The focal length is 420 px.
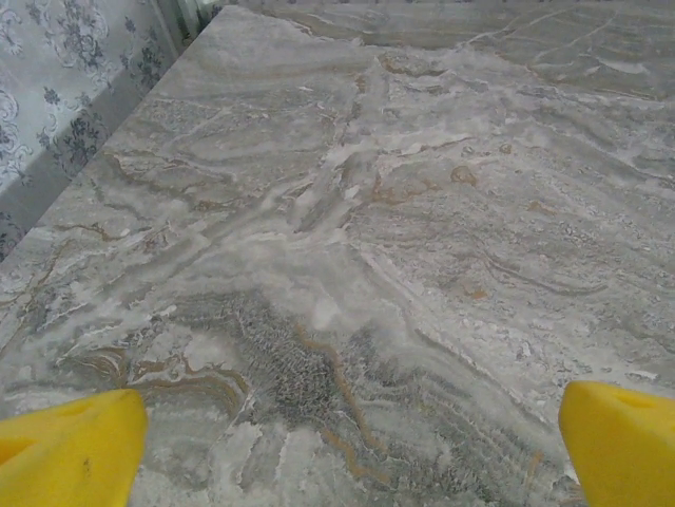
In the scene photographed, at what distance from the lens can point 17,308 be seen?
200 millimetres

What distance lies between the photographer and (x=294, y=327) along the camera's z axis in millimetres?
179

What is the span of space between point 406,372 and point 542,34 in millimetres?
290

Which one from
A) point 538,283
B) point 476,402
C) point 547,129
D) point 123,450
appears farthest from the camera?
point 547,129

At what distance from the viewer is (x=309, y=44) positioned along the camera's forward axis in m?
0.336

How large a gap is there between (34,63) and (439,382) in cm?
34.3

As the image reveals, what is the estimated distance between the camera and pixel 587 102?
0.255 meters

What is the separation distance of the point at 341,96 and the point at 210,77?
111mm

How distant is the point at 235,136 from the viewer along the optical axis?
0.268 m

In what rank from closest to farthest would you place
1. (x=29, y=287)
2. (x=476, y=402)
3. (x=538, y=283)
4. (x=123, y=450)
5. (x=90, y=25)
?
(x=123, y=450)
(x=476, y=402)
(x=538, y=283)
(x=29, y=287)
(x=90, y=25)

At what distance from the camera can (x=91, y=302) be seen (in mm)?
198

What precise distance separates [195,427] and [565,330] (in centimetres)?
15.1

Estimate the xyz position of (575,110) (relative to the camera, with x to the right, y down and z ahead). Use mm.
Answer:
(143, -88, 252)

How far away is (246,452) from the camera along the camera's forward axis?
150 mm

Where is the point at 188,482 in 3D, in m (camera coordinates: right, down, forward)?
(-0.055, 0.081, 0.146)

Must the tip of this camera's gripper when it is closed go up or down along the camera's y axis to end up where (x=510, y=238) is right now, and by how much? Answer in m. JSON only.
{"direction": "up", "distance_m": 0.043}

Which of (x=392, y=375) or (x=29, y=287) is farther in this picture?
(x=29, y=287)

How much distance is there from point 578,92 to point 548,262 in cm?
14.3

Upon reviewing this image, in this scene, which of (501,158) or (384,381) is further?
(501,158)

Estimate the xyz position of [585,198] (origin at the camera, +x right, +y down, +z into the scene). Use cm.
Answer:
(12.3, -2.8, 20.8)

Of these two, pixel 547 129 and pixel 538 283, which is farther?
pixel 547 129

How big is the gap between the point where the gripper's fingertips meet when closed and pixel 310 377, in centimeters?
7.5

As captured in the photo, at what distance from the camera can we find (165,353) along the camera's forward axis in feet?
0.583

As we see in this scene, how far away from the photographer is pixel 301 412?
157 mm

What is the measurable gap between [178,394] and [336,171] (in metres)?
0.141

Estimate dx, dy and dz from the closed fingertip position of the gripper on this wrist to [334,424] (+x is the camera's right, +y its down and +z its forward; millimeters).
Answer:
(-4, 28, 60)

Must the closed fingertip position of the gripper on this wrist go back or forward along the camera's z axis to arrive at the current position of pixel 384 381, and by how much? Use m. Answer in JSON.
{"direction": "forward", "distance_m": 0.068}
